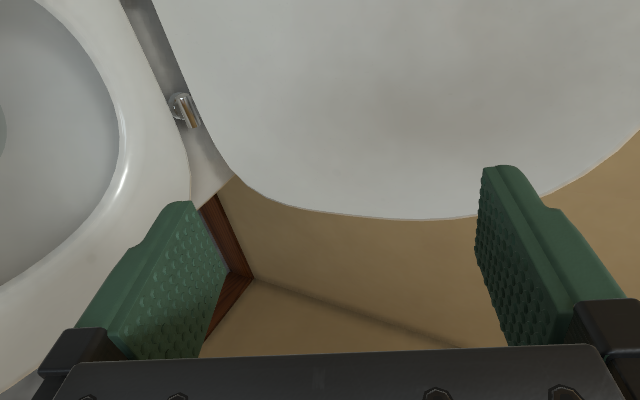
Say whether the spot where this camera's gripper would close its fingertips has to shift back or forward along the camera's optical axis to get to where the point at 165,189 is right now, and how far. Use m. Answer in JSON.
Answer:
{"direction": "forward", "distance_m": 0.325}

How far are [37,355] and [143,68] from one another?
0.311 m

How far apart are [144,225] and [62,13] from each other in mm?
227

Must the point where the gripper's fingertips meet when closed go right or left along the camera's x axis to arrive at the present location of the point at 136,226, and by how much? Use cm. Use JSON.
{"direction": "left", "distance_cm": 22.0}

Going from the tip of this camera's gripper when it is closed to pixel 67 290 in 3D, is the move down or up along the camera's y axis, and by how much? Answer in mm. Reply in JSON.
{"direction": "down", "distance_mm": 82}

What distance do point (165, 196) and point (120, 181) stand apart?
0.195 feet

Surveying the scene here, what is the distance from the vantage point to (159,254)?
0.107 meters

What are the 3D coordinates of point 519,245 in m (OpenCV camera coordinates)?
(0.048, 0.011, 0.088)

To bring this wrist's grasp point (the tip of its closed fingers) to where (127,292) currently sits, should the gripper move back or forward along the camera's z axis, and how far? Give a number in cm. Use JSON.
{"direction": "back", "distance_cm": 3.5}

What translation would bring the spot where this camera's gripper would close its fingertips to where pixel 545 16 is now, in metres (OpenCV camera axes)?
(0.157, -0.142, 0.136)

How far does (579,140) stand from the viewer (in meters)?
0.311

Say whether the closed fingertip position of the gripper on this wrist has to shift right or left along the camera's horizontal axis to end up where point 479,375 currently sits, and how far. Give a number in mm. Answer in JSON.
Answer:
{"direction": "right", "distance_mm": 19}

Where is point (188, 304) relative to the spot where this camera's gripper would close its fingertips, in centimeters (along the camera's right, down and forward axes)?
(-4.8, 2.4, -1.4)

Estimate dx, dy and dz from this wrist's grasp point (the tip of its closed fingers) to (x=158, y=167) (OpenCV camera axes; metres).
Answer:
(-0.200, -0.049, 0.312)

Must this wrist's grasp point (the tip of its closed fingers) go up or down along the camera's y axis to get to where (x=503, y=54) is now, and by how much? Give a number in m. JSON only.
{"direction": "up", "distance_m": 0.125}

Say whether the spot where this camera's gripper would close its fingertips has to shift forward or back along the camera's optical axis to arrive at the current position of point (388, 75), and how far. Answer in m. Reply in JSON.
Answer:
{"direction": "forward", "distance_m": 0.205}

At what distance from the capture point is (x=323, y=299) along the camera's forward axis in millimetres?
1152

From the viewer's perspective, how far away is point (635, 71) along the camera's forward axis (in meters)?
0.268

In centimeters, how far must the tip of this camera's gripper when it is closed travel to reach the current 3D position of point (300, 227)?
84.5

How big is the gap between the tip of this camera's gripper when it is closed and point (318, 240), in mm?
844
